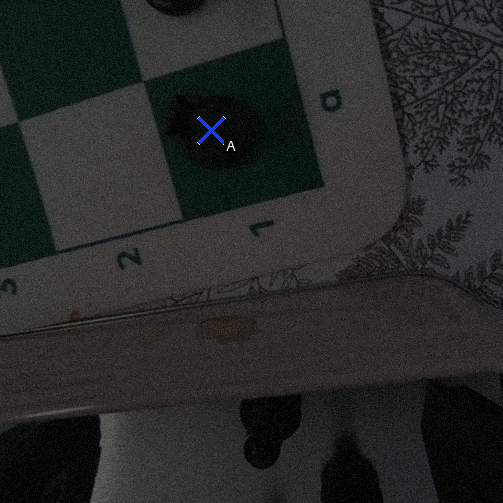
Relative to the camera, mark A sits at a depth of 9.0cm.
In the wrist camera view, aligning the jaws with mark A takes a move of 1.2cm to the left and 5.6cm up.
